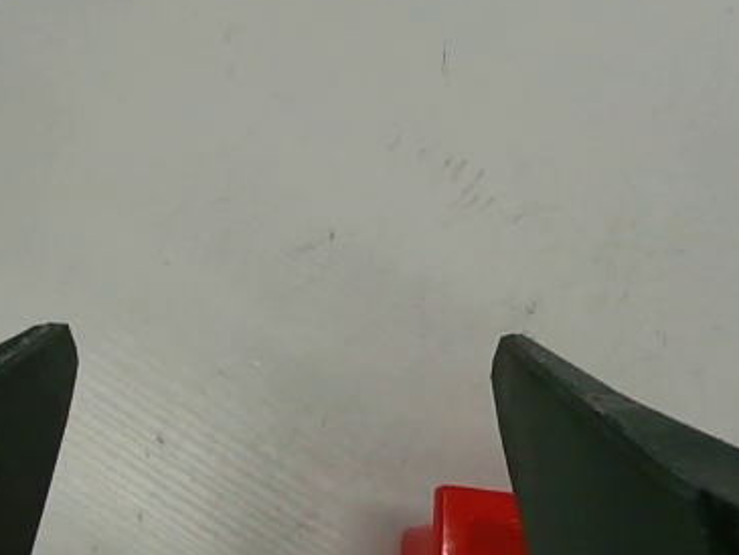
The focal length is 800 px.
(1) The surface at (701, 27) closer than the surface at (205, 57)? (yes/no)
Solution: no
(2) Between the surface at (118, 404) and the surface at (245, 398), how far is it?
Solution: The real-world distance between the surface at (245, 398) and the surface at (118, 404) is approximately 5.1 centimeters.
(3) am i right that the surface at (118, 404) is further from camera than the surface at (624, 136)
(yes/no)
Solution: no
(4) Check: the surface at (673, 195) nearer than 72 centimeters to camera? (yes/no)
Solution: yes
